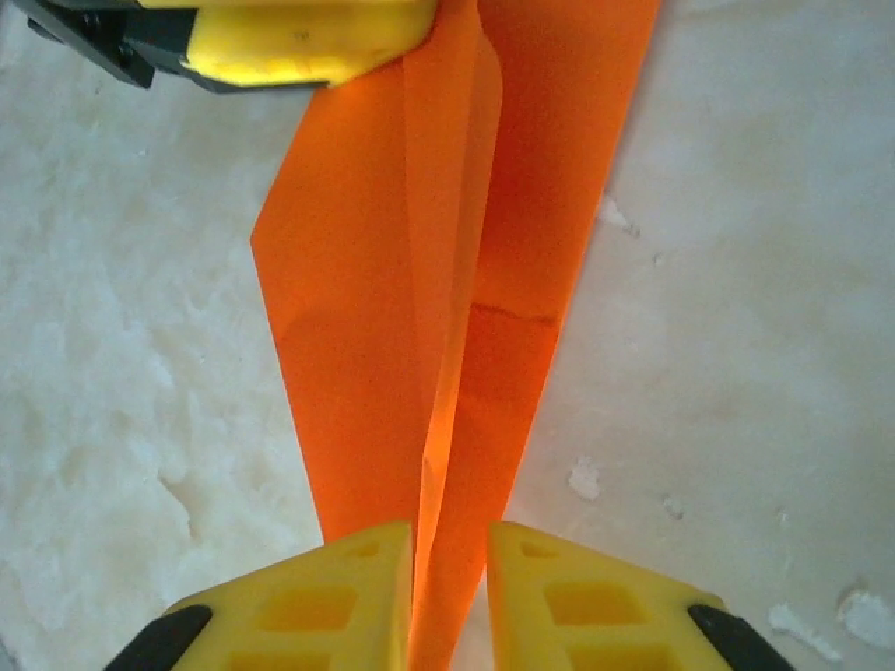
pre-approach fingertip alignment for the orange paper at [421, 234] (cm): 1 to the left, 4 up
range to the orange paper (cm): 13
